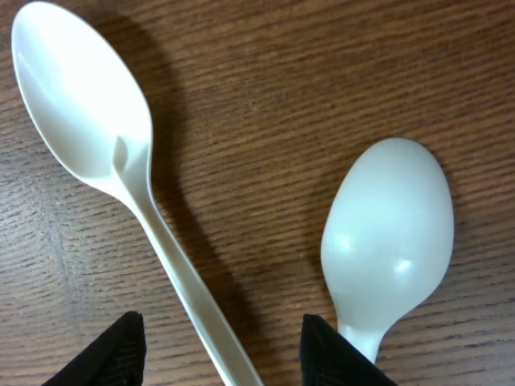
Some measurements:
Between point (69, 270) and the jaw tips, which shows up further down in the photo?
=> the jaw tips
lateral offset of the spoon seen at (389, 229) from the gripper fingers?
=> 45 millimetres to the right
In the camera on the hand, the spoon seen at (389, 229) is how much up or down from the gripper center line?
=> 24 millimetres up
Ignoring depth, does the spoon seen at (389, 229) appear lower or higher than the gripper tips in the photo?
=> higher
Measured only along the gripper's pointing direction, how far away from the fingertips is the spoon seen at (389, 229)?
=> roughly 12 millimetres
